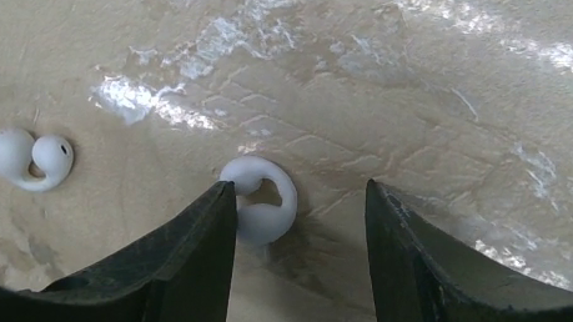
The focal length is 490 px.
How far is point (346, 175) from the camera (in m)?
0.153
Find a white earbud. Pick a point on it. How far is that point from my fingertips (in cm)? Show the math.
Where the fingertips would meet: at (301, 192), depth: about 14.9 cm
White earbud: at (14, 147), depth: about 16.6 cm
Forward = object depth - fingertip depth = 16.6 - 14.9 = 1.7 cm
Right of the fingertips: about -9.8 cm
Down from the fingertips: about -1.3 cm
Total distance = sqrt(forward^2 + right^2 + down^2) = sqrt(1.7^2 + (-9.8)^2 + (-1.3)^2) = 10.0 cm
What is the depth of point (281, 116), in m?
0.156
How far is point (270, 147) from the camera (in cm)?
15.8
